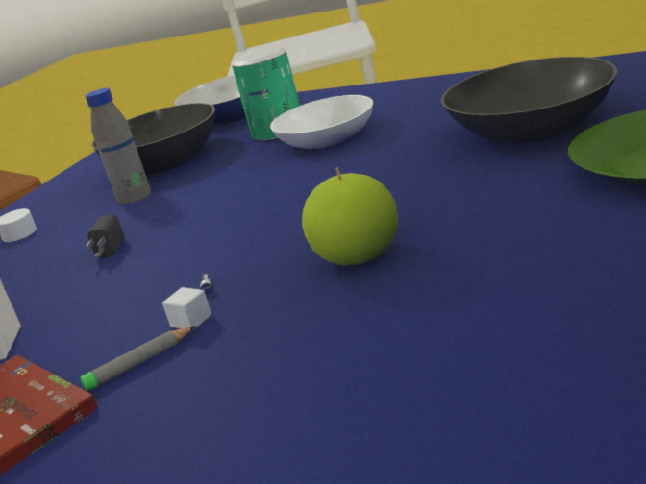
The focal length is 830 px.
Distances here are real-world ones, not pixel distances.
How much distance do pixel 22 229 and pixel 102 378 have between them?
1.360ft

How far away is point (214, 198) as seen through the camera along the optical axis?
0.94m

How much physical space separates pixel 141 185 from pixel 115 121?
85 millimetres

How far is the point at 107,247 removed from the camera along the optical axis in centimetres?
85.3

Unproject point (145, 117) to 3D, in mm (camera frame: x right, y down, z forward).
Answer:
(-253, -177, 1169)

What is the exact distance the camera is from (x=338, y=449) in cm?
49.8

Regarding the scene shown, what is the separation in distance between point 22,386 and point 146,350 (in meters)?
0.10

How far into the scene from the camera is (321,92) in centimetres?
125.2

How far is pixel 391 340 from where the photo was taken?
593mm

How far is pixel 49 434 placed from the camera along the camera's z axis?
22.62 inches

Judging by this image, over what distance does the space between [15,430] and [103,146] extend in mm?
469

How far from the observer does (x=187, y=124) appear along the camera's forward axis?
116.0 centimetres

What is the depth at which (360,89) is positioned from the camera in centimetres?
121.5

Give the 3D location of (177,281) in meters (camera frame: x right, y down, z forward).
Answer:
(-0.136, 0.037, 0.765)

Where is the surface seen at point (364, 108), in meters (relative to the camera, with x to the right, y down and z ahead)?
(0.052, -0.169, 1.045)

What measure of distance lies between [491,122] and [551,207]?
0.473ft

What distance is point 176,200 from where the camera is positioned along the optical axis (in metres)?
0.97
